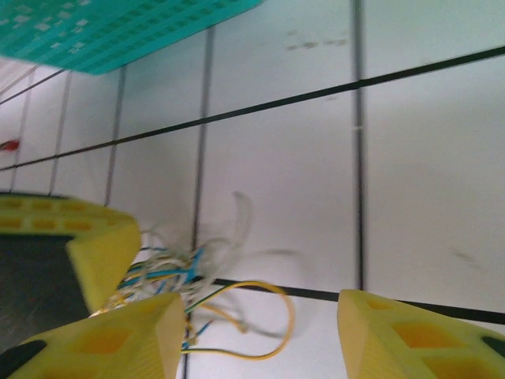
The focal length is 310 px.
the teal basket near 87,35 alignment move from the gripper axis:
left: 113 mm; up: 74 mm
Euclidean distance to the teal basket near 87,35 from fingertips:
211 mm
